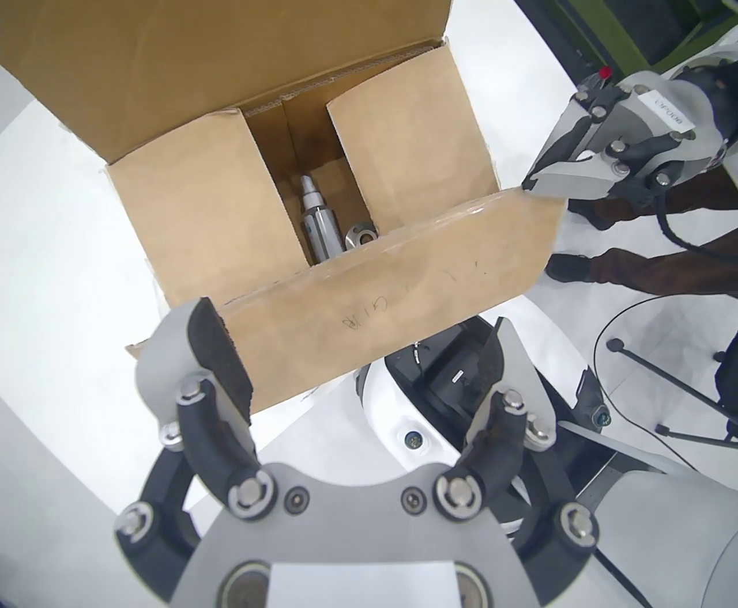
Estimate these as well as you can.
<question>What distance separates the surface at 399,88 from the camera? A rough figure will do.</question>
<answer>239mm.</answer>
<question>Can you tell me which is farther away, the metal cylinder at 319,224 or the surface at 150,526?</question>
<answer>The metal cylinder at 319,224.</answer>
<question>Depth to the surface at 414,20, please. A rough figure will do.</question>
<answer>200mm.</answer>
<question>Along the viewing direction, how far away is the surface at 464,141? A rough figure will do.</question>
<answer>246mm.</answer>
<question>Estimate the distance that separates the metal cylinder at 319,224 and the surface at 150,526. A rough figure will do.</question>
<answer>307mm.</answer>
<question>Where along the depth axis is the surface at 188,196, counting from the camera? A rough figure will do.</question>
<answer>216mm.</answer>
